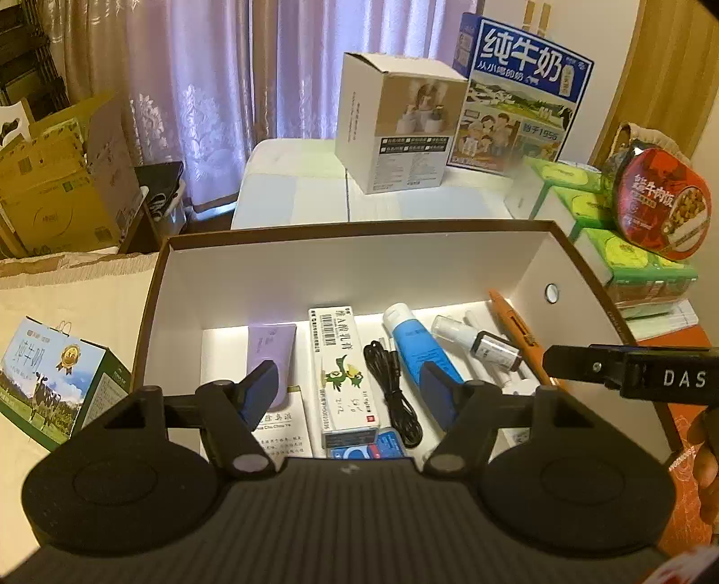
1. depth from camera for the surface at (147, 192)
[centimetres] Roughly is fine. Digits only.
102
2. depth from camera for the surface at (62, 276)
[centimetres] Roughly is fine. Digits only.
66
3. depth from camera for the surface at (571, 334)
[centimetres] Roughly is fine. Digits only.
27
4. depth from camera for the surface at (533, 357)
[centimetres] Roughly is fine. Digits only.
28
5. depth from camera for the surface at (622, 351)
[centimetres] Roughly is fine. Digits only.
12
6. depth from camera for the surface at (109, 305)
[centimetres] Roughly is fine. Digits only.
63
